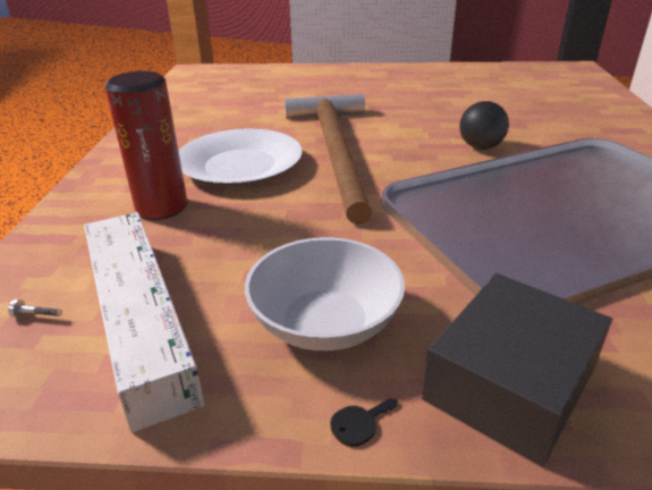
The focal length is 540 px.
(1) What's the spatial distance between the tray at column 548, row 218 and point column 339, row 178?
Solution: 20.5 centimeters
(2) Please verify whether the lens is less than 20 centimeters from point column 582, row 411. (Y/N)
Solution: N
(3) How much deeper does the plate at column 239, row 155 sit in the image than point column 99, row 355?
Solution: 26.3 centimeters
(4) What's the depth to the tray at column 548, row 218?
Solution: 51.8 centimeters
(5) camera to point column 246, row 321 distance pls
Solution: 40.9 centimeters
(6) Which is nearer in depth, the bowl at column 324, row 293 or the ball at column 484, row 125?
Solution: the bowl
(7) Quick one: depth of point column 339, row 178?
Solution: 55.7 centimeters
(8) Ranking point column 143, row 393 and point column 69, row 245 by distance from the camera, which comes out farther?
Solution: point column 69, row 245
